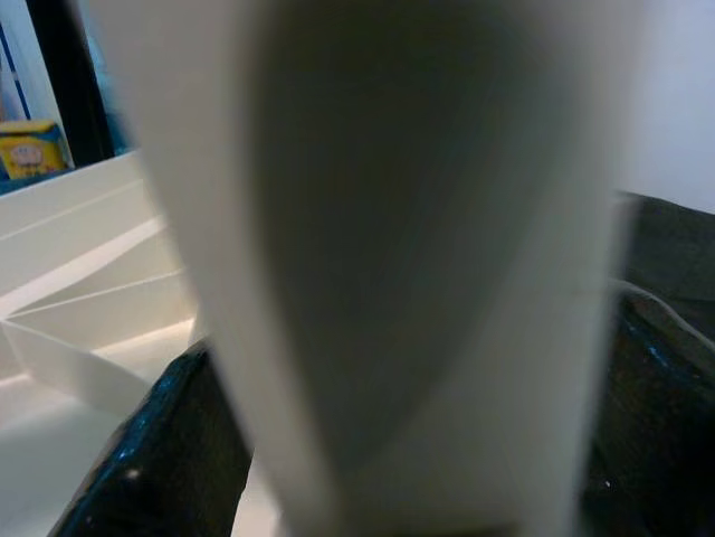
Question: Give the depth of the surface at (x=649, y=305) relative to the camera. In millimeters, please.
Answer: Maybe 74 millimeters.

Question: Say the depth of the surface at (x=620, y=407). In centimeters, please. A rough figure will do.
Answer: Estimated at 7 centimeters.

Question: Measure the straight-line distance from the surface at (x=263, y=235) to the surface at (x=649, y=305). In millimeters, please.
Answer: Close to 63 millimeters.

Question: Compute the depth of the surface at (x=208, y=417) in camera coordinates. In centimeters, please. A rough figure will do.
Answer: I'd estimate 7 centimeters.

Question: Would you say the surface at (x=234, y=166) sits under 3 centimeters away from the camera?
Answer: no

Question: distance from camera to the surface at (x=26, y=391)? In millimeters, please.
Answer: About 210 millimeters.

